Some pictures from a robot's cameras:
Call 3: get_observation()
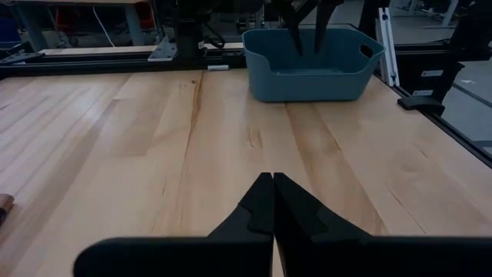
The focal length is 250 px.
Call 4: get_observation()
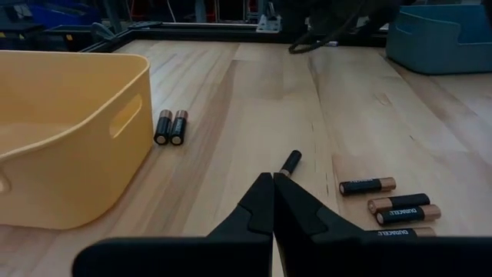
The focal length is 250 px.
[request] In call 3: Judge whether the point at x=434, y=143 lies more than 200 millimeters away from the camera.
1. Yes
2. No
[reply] 1. Yes
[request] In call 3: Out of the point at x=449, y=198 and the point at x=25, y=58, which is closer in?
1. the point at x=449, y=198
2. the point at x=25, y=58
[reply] 1. the point at x=449, y=198
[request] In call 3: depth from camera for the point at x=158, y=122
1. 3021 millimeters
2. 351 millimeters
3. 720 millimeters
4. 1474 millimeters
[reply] 2. 351 millimeters
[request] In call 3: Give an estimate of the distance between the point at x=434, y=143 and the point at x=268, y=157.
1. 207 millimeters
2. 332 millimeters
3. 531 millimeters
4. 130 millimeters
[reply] 1. 207 millimeters
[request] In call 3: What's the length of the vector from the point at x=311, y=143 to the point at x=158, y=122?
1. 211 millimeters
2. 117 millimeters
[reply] 1. 211 millimeters
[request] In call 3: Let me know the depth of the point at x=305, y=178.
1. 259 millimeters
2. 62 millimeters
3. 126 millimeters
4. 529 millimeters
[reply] 1. 259 millimeters
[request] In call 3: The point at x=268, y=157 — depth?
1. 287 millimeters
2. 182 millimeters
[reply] 1. 287 millimeters
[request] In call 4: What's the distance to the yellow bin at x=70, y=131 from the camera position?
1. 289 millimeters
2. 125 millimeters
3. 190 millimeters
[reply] 2. 125 millimeters
